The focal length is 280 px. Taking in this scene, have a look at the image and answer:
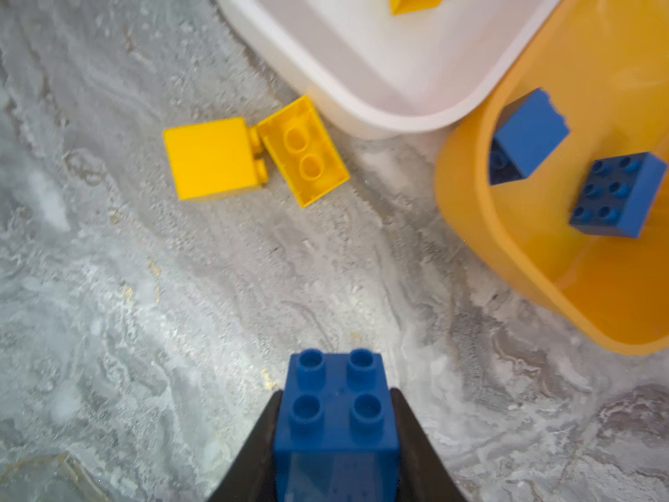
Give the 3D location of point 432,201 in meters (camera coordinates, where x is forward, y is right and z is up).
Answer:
(0.191, 0.067, 0.032)

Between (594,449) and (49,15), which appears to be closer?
(49,15)

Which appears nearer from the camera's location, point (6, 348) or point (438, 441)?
point (6, 348)

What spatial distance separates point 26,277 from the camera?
160 mm

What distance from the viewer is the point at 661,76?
0.201m

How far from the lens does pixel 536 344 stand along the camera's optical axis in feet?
0.707

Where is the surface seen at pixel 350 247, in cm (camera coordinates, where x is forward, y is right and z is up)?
(18.6, 1.1, 0.2)

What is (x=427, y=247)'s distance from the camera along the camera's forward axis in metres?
0.194

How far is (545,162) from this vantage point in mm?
196

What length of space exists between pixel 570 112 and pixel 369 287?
18.2 centimetres

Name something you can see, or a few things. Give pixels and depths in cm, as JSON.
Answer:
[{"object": "blue brick", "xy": [335, 417], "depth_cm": 7.9}]

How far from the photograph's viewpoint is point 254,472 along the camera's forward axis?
0.207 feet

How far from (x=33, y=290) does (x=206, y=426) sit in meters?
0.124

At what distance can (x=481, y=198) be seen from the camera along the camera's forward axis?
0.123 metres

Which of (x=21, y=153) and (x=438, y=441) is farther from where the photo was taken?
(x=438, y=441)

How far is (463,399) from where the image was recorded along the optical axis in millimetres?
211

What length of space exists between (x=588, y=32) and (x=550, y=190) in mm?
103

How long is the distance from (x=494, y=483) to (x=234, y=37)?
34.6 cm
